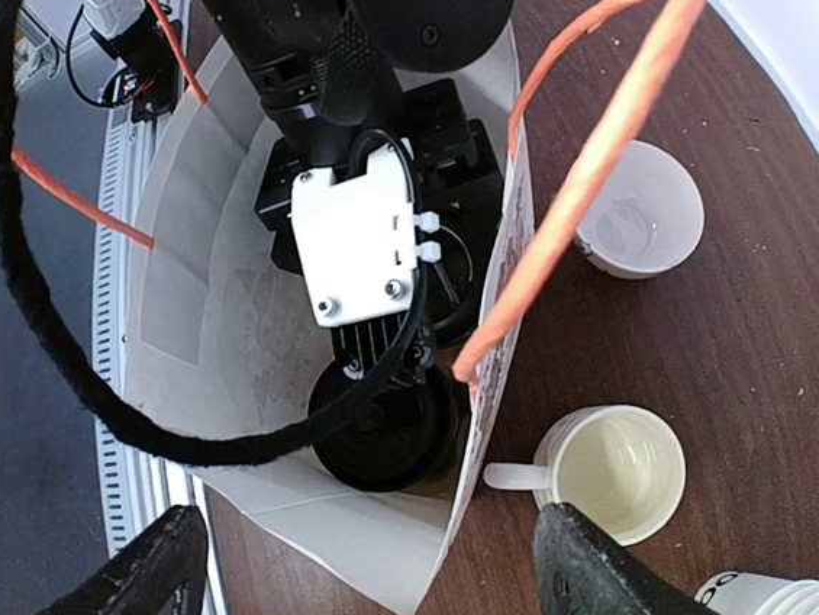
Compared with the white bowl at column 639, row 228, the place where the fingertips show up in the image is lower.
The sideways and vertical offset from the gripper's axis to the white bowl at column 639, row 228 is 9.4 in to the right and 1.1 in down.
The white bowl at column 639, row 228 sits 15.2 in from the gripper's fingertips.
